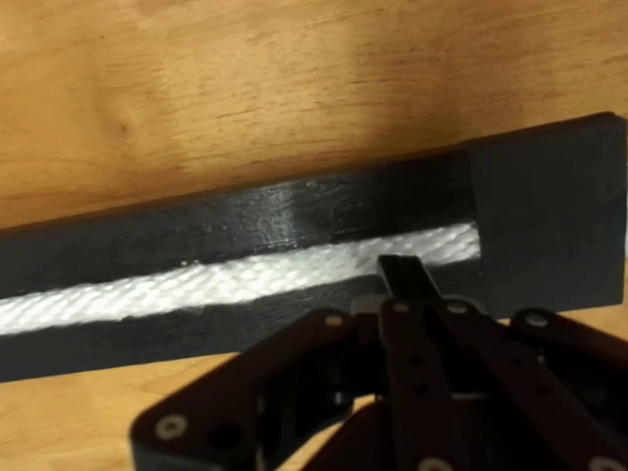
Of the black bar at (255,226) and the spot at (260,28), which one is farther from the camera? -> spot at (260,28)
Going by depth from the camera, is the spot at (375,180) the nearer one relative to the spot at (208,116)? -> yes
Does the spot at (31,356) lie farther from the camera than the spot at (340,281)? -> yes
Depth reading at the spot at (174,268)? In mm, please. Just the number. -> 187
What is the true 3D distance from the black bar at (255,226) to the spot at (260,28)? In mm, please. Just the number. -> 90
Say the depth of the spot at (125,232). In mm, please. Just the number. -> 184
